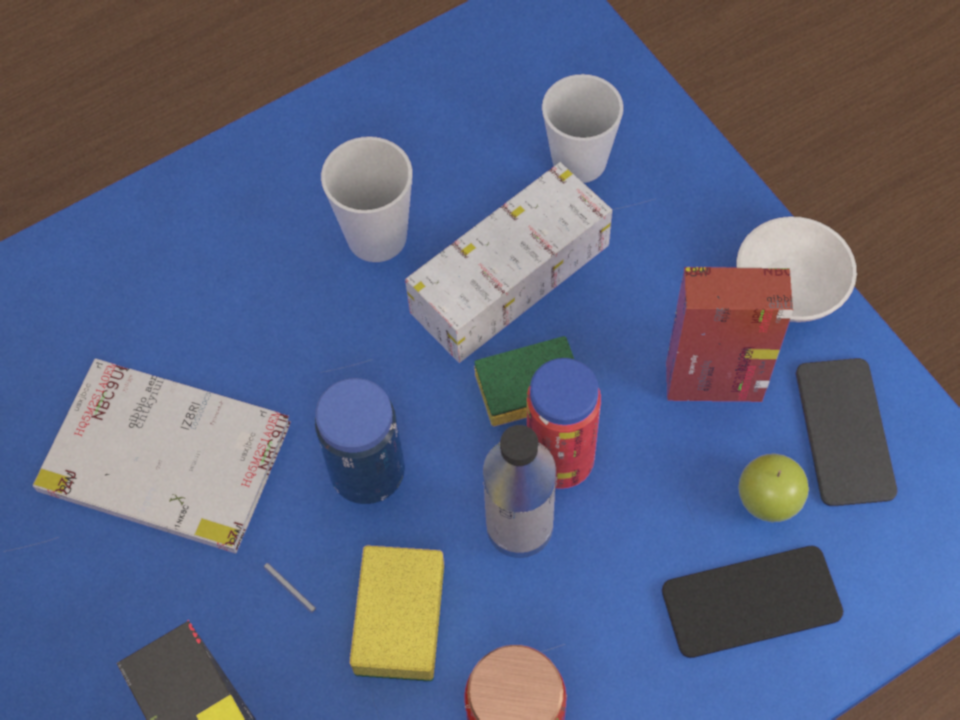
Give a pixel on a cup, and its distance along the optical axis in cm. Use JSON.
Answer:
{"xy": [582, 118], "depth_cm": 149.9}

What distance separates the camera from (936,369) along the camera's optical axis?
217.2 centimetres

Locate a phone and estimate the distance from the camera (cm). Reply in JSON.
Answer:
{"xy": [846, 432], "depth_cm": 136.6}

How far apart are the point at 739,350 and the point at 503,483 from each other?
0.251 meters

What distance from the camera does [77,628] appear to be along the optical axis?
1.310m

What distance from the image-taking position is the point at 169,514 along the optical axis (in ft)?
4.399

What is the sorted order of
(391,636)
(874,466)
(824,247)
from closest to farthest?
(391,636)
(874,466)
(824,247)

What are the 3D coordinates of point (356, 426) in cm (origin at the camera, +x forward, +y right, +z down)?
(124.7, -10.3, 5.5)

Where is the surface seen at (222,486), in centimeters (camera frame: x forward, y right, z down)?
(135.2, -23.2, 11.4)

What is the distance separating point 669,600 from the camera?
1.300m

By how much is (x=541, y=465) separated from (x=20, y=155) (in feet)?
4.833

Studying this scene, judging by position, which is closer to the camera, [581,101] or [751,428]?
[751,428]

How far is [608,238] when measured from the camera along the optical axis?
145.7 centimetres

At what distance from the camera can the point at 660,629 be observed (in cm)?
129.7

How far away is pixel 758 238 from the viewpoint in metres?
1.437

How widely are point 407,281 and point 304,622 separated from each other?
1.057ft

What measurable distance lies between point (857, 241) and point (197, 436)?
1.248m

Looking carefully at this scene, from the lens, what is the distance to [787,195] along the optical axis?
7.584 feet

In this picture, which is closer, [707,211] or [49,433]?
[49,433]
